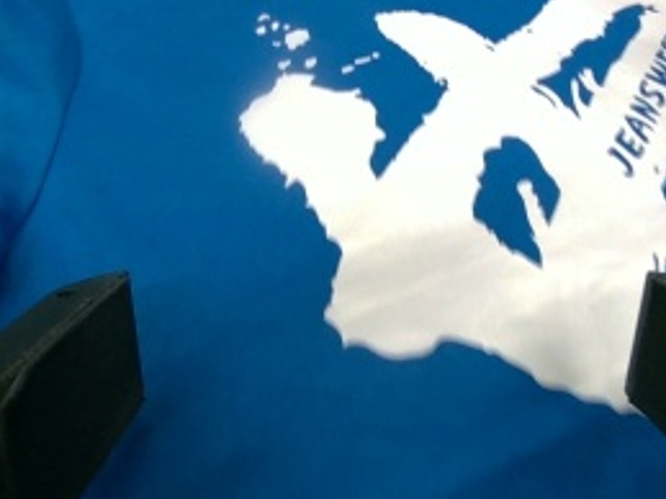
Q: How far is pixel <595, 268> to pixel <407, 176> in meters?
A: 0.041 metres.
Q: Which one's further back, pixel <189, 11> or pixel <507, 312>?
A: Pixel <189, 11>.
Q: depth of pixel <595, 268>
I need it in meters.
A: 0.106 metres.
Q: How far does pixel <91, 45> lie from the point of view of this shot in meters?
A: 0.136 metres.
